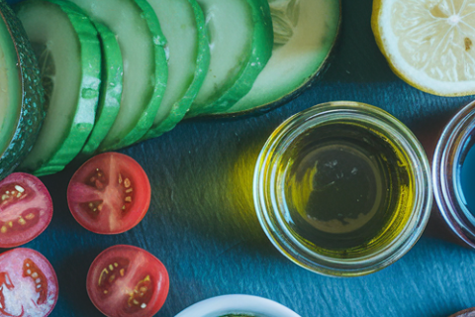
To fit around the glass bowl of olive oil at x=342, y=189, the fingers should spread 7.3 cm.
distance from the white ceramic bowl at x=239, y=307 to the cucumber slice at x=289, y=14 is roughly 12.4 cm
